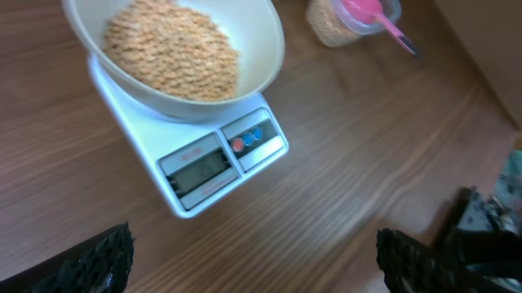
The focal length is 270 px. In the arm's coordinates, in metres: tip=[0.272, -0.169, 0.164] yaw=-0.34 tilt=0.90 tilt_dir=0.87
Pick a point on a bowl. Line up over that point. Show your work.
Bowl: at (247, 19)
Spot straight below the gripper: (179, 244)
Offset right in the picture ~ 0.030 m
Offset up in the picture ~ 0.220 m
Picture right, in the arm's axes = (cos(yaw), sin(yaw)) = (cos(-0.34), sin(-0.34)) = (0.943, -0.333)
Picture up, in the arm's axes = (-sin(yaw), cos(yaw)) = (0.333, 0.943)
Move = offset right * picture right + offset up * picture up = 0.030 * (0.943, -0.333) + 0.220 * (0.333, 0.943) = (0.102, 0.197) m
Target = tip + move = (0.272, -0.169) + (0.102, 0.197) = (0.374, 0.028) m
Distance to move = sqrt(0.102**2 + 0.197**2) = 0.222 m
Lined up already (within 0.02 m)? 0.222 >= 0.02, so no
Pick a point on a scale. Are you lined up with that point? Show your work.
Scale: at (201, 157)
Spot straight below the gripper: (179, 244)
Offset right in the picture ~ 0.009 m
Offset up in the picture ~ 0.082 m
Picture right, in the arm's axes = (cos(yaw), sin(yaw)) = (cos(-0.34), sin(-0.34)) = (0.943, -0.333)
Picture up, in the arm's axes = (-sin(yaw), cos(yaw)) = (0.333, 0.943)
Move = offset right * picture right + offset up * picture up = 0.009 * (0.943, -0.333) + 0.082 * (0.333, 0.943) = (0.036, 0.074) m
Target = tip + move = (0.272, -0.169) + (0.036, 0.074) = (0.308, -0.095) m
Distance to move = sqrt(0.036**2 + 0.074**2) = 0.082 m
Lined up (within 0.02 m)? 0.082 >= 0.02, so no
